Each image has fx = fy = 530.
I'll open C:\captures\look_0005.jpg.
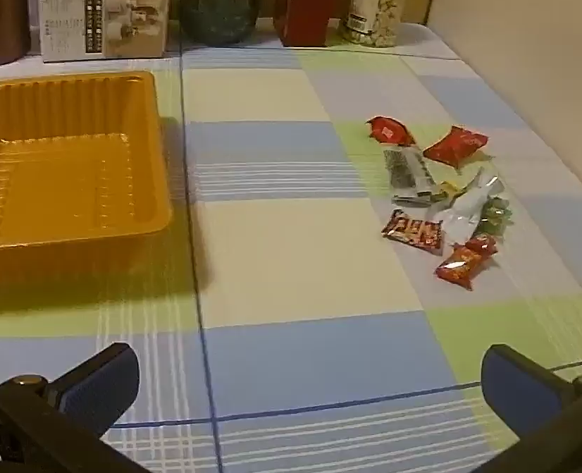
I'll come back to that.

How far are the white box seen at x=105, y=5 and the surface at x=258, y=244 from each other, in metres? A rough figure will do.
Approx. 0.43 m
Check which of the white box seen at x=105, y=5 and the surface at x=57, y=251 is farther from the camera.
The white box seen at x=105, y=5
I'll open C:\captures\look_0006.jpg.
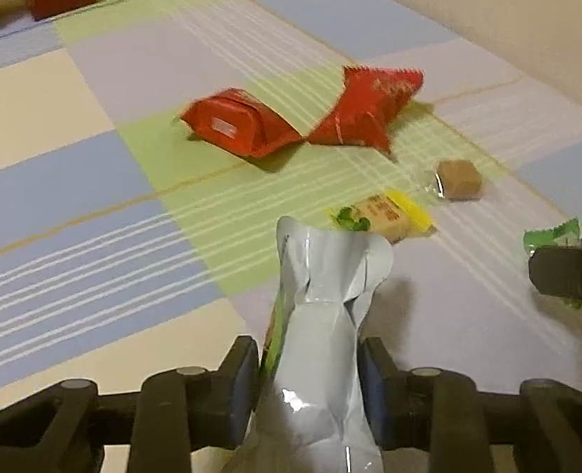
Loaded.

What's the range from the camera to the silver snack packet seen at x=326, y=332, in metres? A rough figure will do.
Approx. 0.15 m
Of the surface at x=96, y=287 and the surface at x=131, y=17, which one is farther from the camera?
The surface at x=131, y=17
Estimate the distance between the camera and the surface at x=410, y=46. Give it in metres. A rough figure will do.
Approx. 0.39 m
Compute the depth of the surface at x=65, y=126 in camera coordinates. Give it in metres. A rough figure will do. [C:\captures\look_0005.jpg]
Approx. 0.53 m
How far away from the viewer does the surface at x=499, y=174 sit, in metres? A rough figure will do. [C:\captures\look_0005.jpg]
Approx. 0.57 m
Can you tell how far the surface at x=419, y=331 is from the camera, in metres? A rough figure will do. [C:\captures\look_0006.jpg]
Approx. 0.21 m
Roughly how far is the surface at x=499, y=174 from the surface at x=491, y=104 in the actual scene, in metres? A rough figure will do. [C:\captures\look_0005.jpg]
Approx. 0.19 m
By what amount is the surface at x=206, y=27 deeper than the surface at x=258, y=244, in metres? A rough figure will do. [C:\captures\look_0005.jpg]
Approx. 0.28 m
